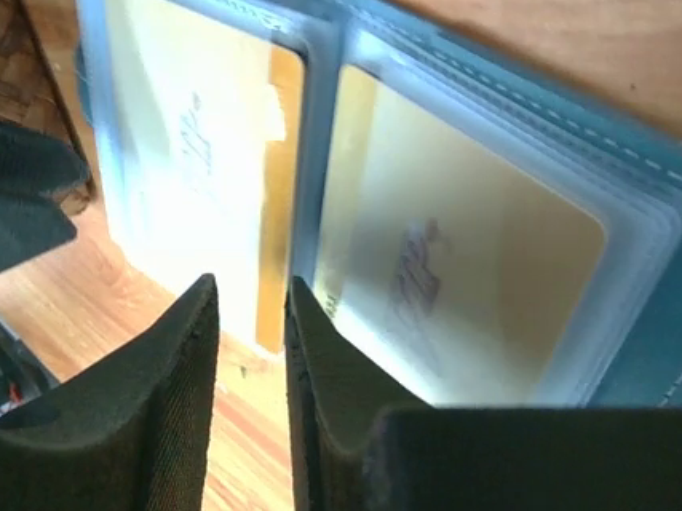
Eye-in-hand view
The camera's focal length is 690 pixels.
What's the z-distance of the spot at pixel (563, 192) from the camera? 9.8 cm.
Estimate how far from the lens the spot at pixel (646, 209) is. 9.1 cm.
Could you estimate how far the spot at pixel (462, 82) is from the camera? 10.6 cm.
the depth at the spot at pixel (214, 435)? 27.8 cm.
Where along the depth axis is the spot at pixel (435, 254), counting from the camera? 12.3 cm.
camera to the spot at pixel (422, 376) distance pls 14.0 cm.
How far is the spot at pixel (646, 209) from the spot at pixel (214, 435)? 22.2 cm.
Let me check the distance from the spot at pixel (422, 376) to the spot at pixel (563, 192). 5.5 cm.
